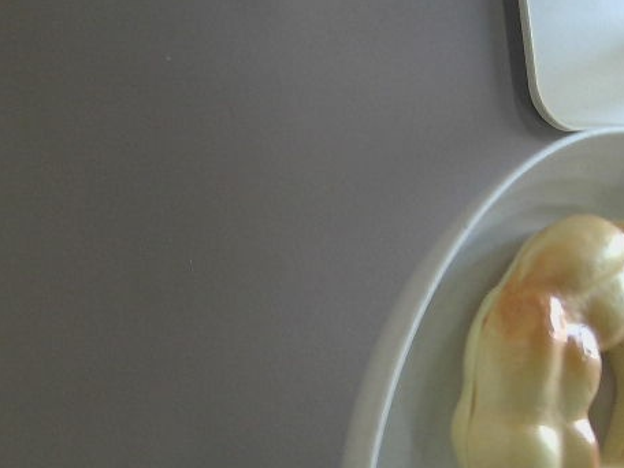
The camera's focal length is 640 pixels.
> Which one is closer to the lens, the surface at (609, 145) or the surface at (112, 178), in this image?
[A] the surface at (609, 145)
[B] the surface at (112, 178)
A
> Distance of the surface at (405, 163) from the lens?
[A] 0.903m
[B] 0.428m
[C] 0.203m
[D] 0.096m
B
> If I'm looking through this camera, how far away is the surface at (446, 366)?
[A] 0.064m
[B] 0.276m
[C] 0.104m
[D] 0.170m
D
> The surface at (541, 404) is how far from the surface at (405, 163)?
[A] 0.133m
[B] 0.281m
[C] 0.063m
B
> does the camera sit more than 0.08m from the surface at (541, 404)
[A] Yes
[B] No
A
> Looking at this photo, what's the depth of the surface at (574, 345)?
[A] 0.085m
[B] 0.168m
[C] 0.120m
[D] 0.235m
B
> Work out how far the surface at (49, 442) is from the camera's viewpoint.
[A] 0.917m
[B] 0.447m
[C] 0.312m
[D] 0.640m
C
